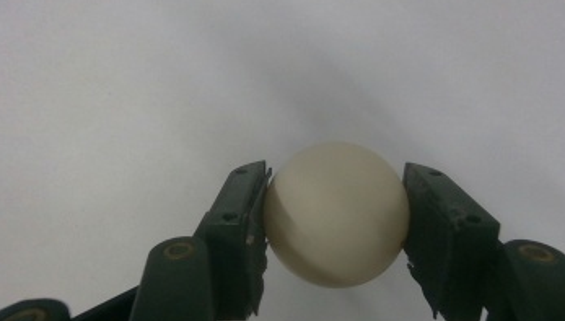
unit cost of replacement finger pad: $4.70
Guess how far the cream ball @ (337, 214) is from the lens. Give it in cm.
Maybe 8.0 cm.

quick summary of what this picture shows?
A smooth cream ball sits between two dark gripper fingers in front of a plain pale background.

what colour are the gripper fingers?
They're a dark, nearly black colour.

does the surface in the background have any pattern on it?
No, it looks plain with just some soft shading.

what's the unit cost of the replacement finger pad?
$4.70

